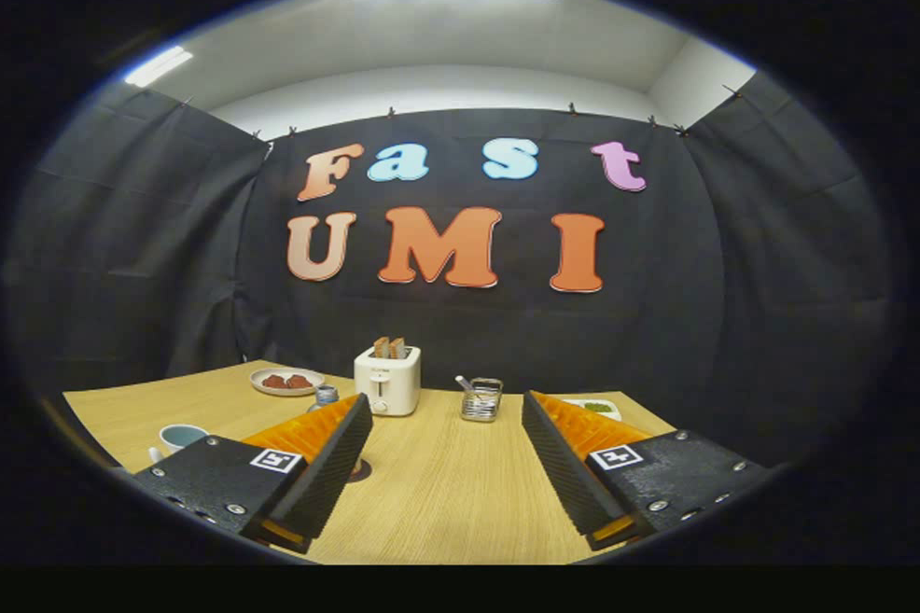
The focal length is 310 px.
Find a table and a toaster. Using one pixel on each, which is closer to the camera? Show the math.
Table: pixel (429, 494), depth ≈ 34.5 cm
Toaster: pixel (388, 380), depth ≈ 60.5 cm
Depths: 34.5 < 60.5
Answer: table
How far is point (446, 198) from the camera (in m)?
0.906
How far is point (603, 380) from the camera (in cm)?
80.9
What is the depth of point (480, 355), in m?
0.883
